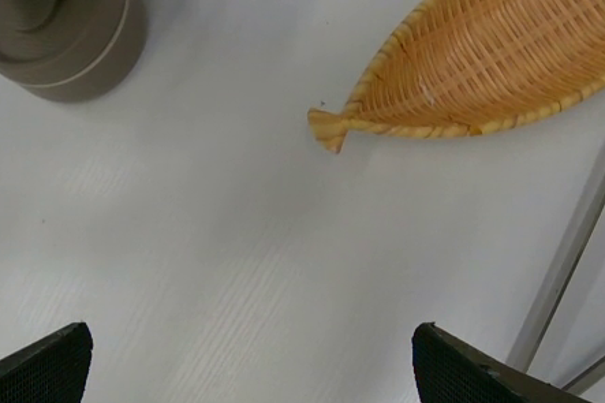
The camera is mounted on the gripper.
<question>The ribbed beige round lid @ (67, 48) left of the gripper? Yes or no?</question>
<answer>Yes</answer>
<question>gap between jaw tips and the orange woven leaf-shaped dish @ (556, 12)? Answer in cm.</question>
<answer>Around 31.2 cm</answer>
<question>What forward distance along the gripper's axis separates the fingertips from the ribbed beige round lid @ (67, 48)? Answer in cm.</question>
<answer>Around 24.8 cm</answer>
